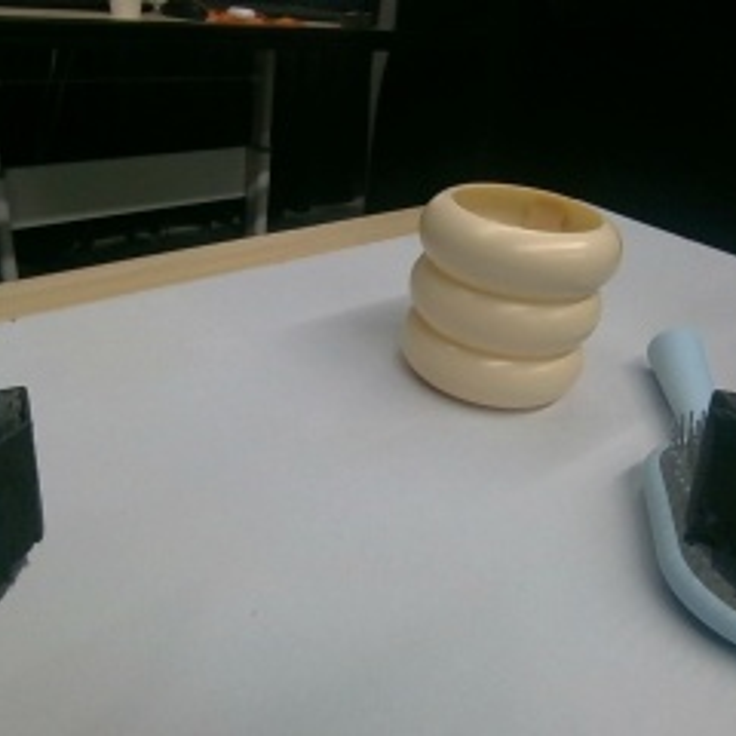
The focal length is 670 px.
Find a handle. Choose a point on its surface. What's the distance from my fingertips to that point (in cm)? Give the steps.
Where the fingertips would meet: at (360, 412), depth ≈ 11.4 cm
Handle: at (676, 351), depth ≈ 38.6 cm
Ahead = object depth - fingertip depth = 38.6 - 11.4 = 27.2 cm
Right of the fingertips ≈ 20.7 cm
Down from the fingertips ≈ -1.7 cm
Distance = √(ahead² + right² + down²) = √(27.2² + 20.7² + (-1.7)²) = 34.2 cm
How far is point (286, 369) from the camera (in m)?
0.378
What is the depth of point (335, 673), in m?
0.220
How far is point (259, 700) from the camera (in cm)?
21.0
